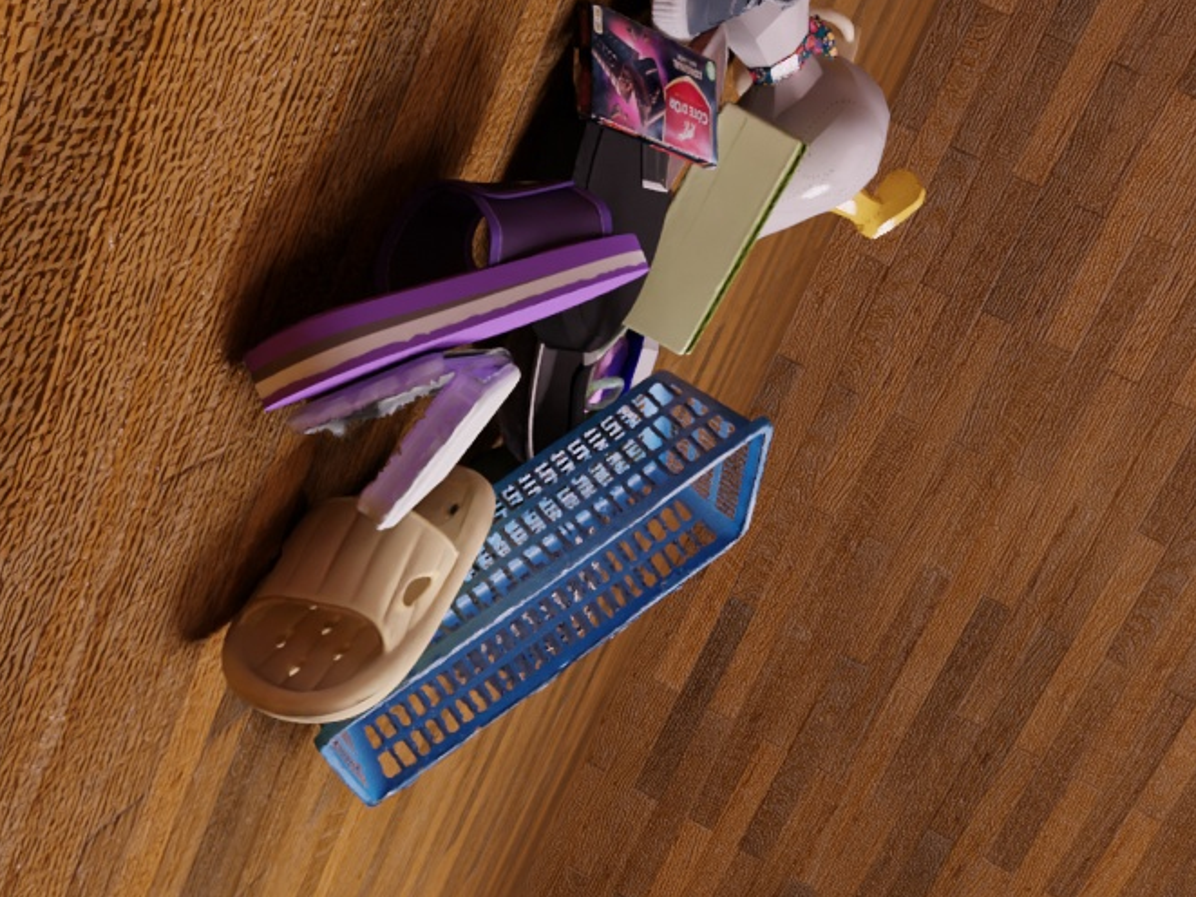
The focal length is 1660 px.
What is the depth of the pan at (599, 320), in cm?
116.2
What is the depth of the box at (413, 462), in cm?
91.3
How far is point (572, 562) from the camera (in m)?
1.131
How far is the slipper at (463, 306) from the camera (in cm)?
85.5
